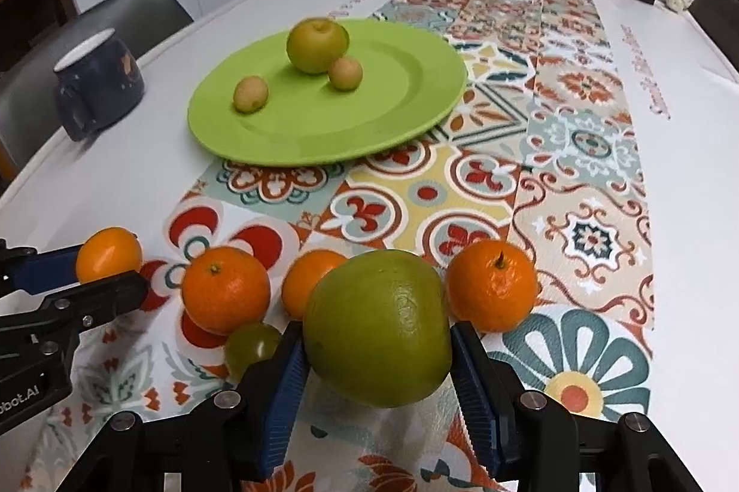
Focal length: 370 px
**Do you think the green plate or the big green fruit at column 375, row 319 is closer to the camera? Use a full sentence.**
Of the green plate and the big green fruit at column 375, row 319, the shallower in depth is the big green fruit.

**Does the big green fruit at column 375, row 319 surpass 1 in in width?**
yes

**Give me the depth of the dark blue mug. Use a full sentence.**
The image puts the dark blue mug at a depth of 10.1 in.

